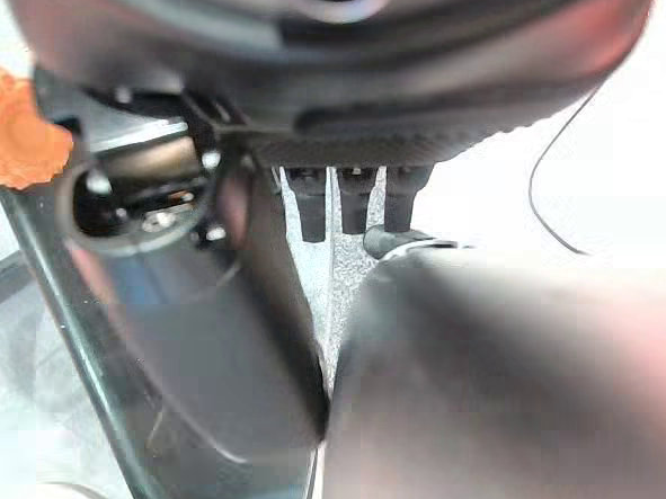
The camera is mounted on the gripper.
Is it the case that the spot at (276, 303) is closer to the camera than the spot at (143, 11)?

No

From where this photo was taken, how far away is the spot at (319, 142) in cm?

Approx. 6.7 centimeters

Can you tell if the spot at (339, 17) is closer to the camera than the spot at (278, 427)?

Yes

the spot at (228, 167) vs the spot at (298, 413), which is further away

The spot at (298, 413)

